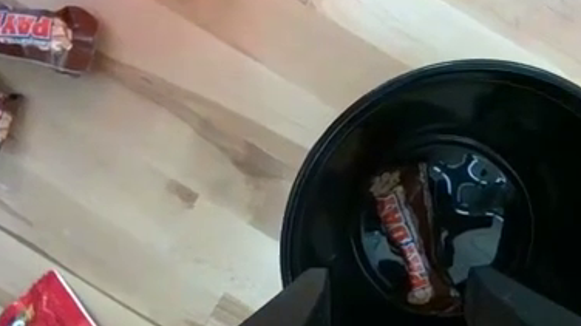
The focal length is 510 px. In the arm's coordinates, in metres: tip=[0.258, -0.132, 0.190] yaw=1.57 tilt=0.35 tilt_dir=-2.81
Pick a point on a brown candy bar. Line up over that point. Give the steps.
Brown candy bar: pixel (42, 36)
Going straight down, the gripper lands at: (421, 234)
Gap right in the image ~ -0.217 m
Gap up in the image ~ 0.113 m
Image right, in the arm's axes = (cos(yaw), sin(yaw)) = (cos(1.57), sin(1.57)) = (0.001, 1.000)
Image up, in the arm's axes = (-sin(yaw), cos(yaw)) = (-1.000, 0.001)
Move = gap right * image right + gap up * image up = -0.217 * (0.001, 1.000) + 0.113 * (-1.000, 0.001) = (-0.113, -0.217) m
New position = tip + move = (0.258, -0.132) + (-0.113, -0.217) = (0.145, -0.349) m
Length of the move = sqrt((-0.113)**2 + (-0.217)**2) = 0.245 m
Lined up before moving (within 0.02 m)? 0.245 >= 0.02, so no
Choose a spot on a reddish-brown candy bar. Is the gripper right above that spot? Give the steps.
Reddish-brown candy bar: pixel (399, 187)
Going straight down, the gripper lands at: (421, 234)
Gap right in the image ~ -0.012 m
Gap up in the image ~ 0.026 m
Image right, in the arm's axes = (cos(yaw), sin(yaw)) = (cos(1.57), sin(1.57)) = (0.001, 1.000)
Image up, in the arm's axes = (-sin(yaw), cos(yaw)) = (-1.000, 0.001)
Move = gap right * image right + gap up * image up = -0.012 * (0.001, 1.000) + 0.026 * (-1.000, 0.001) = (-0.026, -0.012) m
New position = tip + move = (0.258, -0.132) + (-0.026, -0.012) = (0.232, -0.144) m
Length of the move = sqrt((-0.026)**2 + (-0.012)**2) = 0.029 m
Lined up (within 0.02 m)? 0.029 >= 0.02, so no
